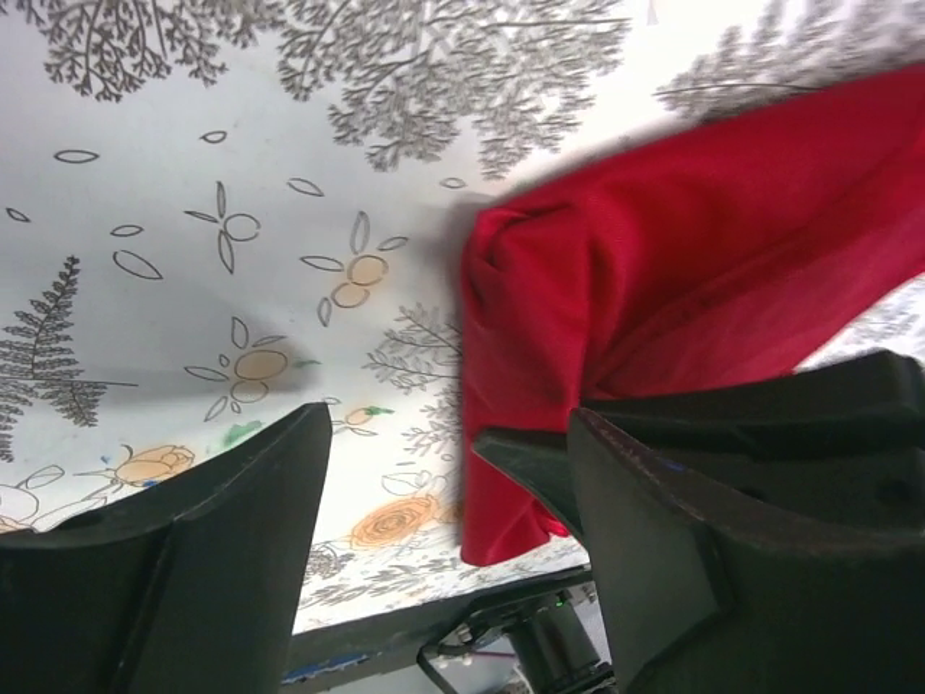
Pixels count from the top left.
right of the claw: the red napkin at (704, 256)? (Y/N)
Y
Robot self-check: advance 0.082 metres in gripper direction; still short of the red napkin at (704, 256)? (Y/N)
N
